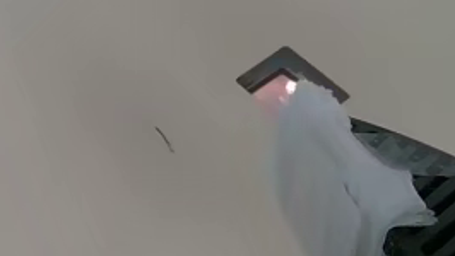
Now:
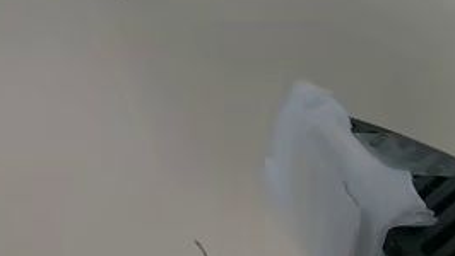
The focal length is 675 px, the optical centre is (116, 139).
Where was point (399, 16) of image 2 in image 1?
out of view
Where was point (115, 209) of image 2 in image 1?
[79, 102]
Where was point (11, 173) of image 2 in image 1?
out of view
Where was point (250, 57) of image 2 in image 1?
out of view
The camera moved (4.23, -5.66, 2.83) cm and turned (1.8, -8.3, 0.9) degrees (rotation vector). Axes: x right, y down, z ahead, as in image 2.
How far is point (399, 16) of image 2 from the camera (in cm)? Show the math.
In image 1: out of view, so can't triangulate
Estimated depth ~ 48.9 cm
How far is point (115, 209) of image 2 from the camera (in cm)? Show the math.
In image 1: (79, 102)
Lens distortion: small
Without the rotation = (79, 102) rotated by (-1.8, 8.3, -0.9) degrees = (177, 123)
Parallax in y = 123 - 209 = -86 px
Pixels from centre = 123 - 139 = -16 px
Depth = (focal length * move down - pixels from centre * move ahead) / parallax = (675 * (-5.66) - (-16) * 2.83) / (-86) = (-3820.5 - (-45.28)) / (-86) = -3775.22 / (-86) = 43.9 cm
